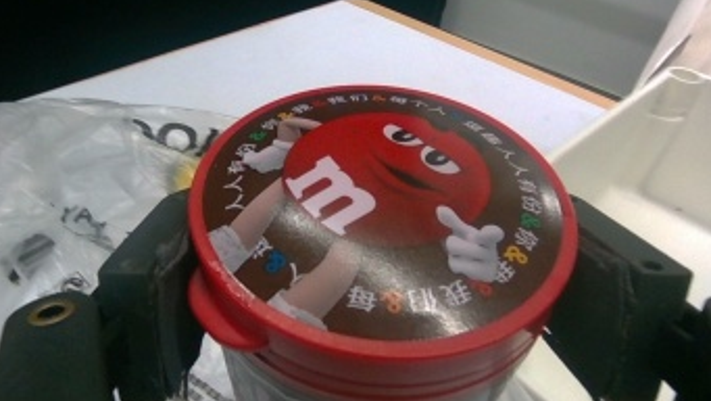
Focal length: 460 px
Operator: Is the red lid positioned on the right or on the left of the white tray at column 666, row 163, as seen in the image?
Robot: Left
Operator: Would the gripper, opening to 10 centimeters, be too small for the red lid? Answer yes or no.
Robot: No
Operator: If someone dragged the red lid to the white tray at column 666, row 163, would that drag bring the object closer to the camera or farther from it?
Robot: Farther
